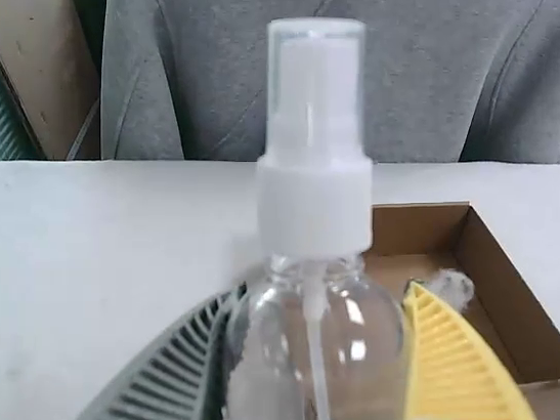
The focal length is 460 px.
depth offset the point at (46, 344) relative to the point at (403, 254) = -0.079 meters
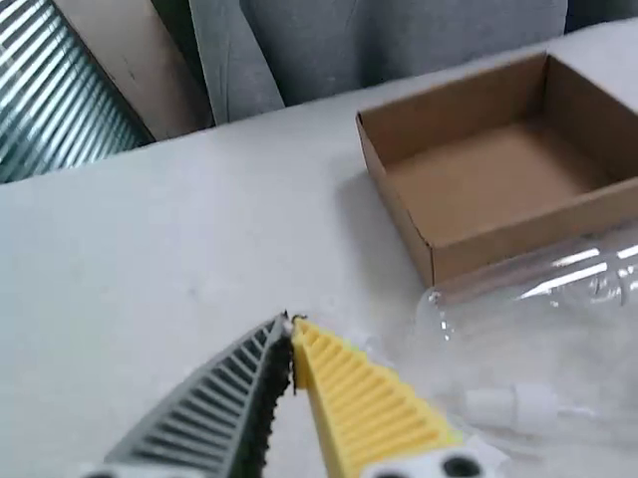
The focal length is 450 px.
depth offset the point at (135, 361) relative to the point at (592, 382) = 0.068 meters
